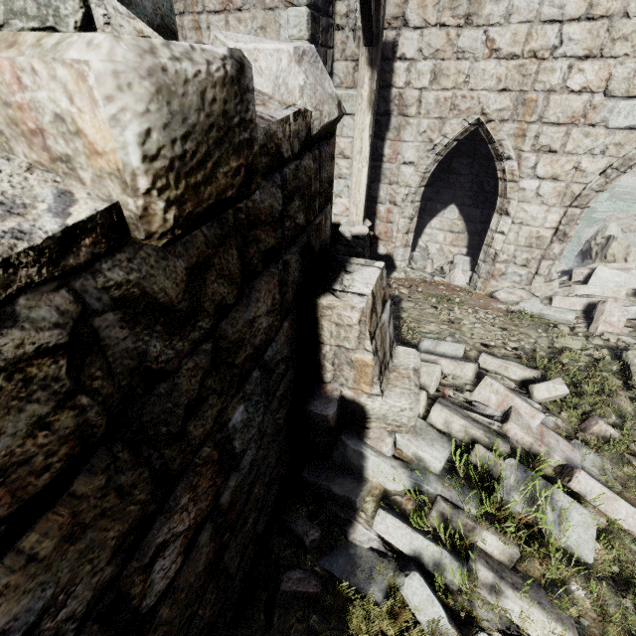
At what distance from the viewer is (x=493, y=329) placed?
16.8 feet

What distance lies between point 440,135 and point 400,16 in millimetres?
1964

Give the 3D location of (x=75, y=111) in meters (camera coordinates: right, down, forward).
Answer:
(-0.52, -0.44, 0.68)

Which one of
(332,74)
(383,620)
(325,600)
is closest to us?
(383,620)

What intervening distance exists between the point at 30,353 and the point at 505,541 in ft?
10.2

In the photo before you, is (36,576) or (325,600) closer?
(36,576)

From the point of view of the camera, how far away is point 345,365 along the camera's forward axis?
2727 mm

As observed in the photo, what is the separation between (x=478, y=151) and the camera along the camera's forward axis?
843cm

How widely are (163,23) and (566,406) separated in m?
5.14

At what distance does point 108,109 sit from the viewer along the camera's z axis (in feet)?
2.18

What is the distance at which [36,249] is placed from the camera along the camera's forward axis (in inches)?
24.7

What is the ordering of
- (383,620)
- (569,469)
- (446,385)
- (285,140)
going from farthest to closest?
(446,385), (569,469), (383,620), (285,140)

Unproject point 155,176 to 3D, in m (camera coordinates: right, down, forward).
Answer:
(-0.40, -0.35, 0.78)

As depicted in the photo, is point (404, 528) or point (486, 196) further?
point (486, 196)

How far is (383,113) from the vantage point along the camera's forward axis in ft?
20.2

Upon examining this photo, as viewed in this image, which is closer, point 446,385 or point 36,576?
point 36,576

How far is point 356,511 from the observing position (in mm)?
2764

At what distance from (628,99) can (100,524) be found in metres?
7.48

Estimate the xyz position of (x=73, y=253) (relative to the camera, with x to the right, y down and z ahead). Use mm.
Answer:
(-537, -140, 697)

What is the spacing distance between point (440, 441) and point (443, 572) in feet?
3.26

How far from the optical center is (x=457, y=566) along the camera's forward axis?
89.7 inches

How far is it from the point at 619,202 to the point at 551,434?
23.8 metres

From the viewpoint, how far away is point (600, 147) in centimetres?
509
